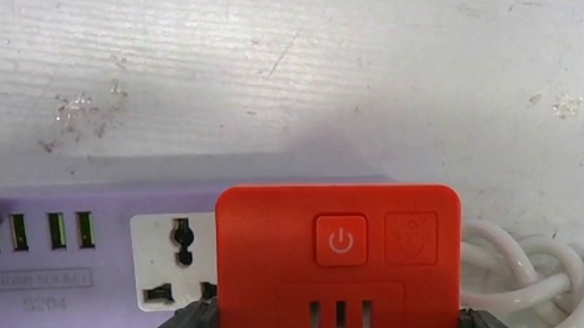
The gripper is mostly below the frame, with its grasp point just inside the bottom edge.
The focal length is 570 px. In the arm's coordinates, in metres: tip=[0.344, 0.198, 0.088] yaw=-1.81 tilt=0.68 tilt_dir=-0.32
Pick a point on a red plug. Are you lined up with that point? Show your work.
Red plug: at (336, 252)
Spot straight below the gripper: (338, 315)
Error right in the image ≈ -0.002 m
Error up in the image ≈ 0.020 m
Image right, in the arm's axes = (cos(yaw), sin(yaw)) = (cos(-1.81), sin(-1.81)) = (-0.237, -0.972)
Image up, in the arm's axes = (-sin(yaw), cos(yaw)) = (0.972, -0.237)
Move = error right × image right + error up × image up = -0.002 × (-0.237, -0.972) + 0.020 × (0.972, -0.237) = (0.020, -0.003) m
New position = tip + move = (0.344, 0.198) + (0.020, -0.003) = (0.364, 0.195) m
Distance to move = √(0.020² + (-0.003)²) = 0.02022 m
Lined up (within 0.02 m)? 0.02022 ≥ 0.02, so no
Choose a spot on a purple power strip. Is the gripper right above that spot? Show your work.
Purple power strip: at (41, 289)
Spot straight below the gripper: (338, 315)
Error right in the image ≈ -0.099 m
Error up in the image ≈ -0.006 m (as if seen from straight overhead; perspective puts the point's pixel above the landing spot)
Image right, in the arm's axes = (cos(yaw), sin(yaw)) = (cos(-1.81), sin(-1.81)) = (-0.237, -0.972)
Image up, in the arm's axes = (-sin(yaw), cos(yaw)) = (0.972, -0.237)
Move = error right × image right + error up × image up = -0.099 × (-0.237, -0.972) + (-0.006) × (0.972, -0.237) = (0.018, 0.098) m
New position = tip + move = (0.344, 0.198) + (0.018, 0.098) = (0.362, 0.296) m
Distance to move = √(0.018² + 0.098²) = 0.100 m
Lined up (within 0.02 m)? 0.100 ≥ 0.02, so no
